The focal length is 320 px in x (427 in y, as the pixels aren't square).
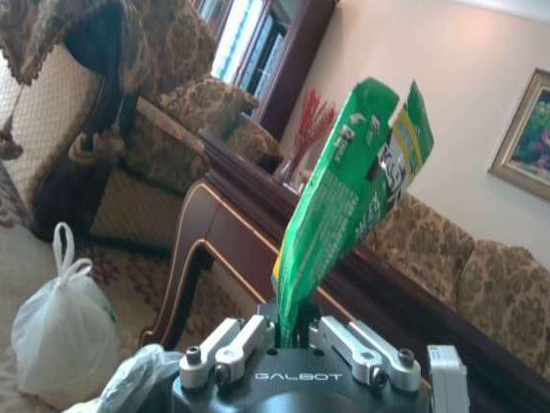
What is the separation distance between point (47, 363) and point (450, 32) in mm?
3141

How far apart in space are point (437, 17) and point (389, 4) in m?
0.452

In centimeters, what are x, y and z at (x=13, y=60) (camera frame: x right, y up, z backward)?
(-70.6, 29.4, -84.4)

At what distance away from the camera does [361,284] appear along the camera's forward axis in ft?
2.114

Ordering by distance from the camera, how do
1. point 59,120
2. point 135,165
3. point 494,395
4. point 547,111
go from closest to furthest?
point 494,395
point 59,120
point 135,165
point 547,111

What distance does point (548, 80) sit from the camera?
2313 millimetres

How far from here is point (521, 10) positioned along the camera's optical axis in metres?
2.463

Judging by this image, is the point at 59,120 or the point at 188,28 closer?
the point at 59,120

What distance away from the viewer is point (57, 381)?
0.599m

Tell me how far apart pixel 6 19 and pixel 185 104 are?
880 mm

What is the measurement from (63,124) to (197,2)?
312.3cm

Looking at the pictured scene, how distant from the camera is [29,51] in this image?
2.767 feet

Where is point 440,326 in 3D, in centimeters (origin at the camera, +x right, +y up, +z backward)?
(29.5, -16.1, -56.4)

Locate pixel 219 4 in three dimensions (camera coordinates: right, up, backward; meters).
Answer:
(-0.665, 1.801, -3.760)

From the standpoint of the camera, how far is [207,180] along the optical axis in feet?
2.870

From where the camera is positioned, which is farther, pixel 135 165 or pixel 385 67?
pixel 385 67

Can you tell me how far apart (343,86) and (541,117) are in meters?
1.513

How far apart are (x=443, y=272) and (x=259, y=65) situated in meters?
2.220

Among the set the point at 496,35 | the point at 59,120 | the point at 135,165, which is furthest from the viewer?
the point at 496,35

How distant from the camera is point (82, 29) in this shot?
0.891m

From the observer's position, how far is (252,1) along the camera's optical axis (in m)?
3.473

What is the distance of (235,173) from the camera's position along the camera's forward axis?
0.816 meters

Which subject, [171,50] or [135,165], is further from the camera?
[171,50]
